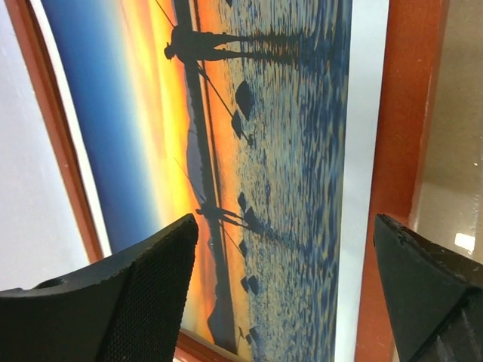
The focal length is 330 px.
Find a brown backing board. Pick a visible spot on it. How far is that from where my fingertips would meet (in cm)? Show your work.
Where the fingertips would meet: pixel (286, 223), depth ~ 14.9 cm
Brown backing board: pixel (417, 16), depth ~ 12.7 cm
Ahead = object depth - fingertip depth = 12.7 - 14.9 = -2.2 cm
Right of the fingertips ~ 5.2 cm
Down from the fingertips ~ -8.4 cm
Total distance = sqrt(ahead**2 + right**2 + down**2) = sqrt((-2.2)**2 + 5.2**2 + (-8.4)**2) = 10.1 cm
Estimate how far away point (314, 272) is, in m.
0.211
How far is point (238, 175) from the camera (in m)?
0.217
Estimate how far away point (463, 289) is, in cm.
7.5
